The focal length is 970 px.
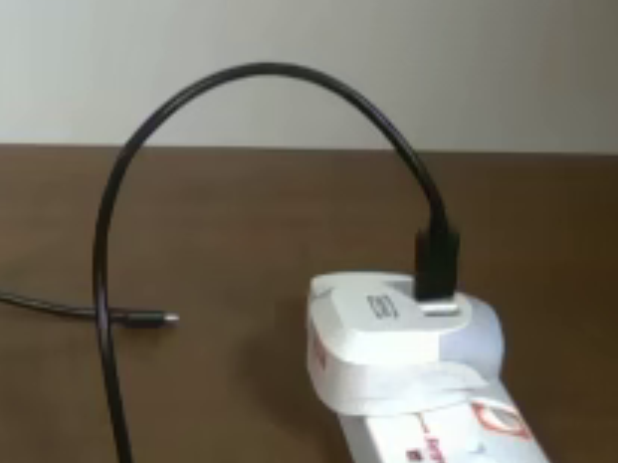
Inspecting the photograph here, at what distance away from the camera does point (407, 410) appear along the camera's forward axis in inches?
14.35

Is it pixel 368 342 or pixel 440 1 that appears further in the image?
pixel 440 1

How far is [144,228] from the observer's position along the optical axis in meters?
0.529

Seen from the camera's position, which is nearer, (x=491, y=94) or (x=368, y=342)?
(x=368, y=342)

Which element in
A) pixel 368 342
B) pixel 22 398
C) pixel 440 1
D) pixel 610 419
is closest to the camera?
pixel 368 342

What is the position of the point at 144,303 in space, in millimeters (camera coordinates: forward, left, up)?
(463, 80, -35)

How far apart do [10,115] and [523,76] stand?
338 mm

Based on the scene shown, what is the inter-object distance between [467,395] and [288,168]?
11.06 inches

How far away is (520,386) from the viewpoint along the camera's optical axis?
1.462ft

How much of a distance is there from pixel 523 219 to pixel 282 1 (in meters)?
0.197

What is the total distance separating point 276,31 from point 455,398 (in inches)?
12.44

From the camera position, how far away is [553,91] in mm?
679

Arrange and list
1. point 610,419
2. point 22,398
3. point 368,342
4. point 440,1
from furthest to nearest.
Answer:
point 440,1 → point 610,419 → point 22,398 → point 368,342

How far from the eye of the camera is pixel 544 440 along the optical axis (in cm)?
41.2

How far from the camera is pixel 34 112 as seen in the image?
601mm

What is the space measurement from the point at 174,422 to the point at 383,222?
224mm

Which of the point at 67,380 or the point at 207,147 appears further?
the point at 207,147

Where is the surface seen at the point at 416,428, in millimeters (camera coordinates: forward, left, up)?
(359, -37, -71)

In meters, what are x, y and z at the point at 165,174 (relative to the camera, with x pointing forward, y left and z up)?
(0.595, 0.090, 0.035)

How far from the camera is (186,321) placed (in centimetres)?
45.4

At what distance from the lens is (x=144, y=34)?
59.5cm

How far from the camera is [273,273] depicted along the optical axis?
0.506m

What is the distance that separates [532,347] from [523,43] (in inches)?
10.10
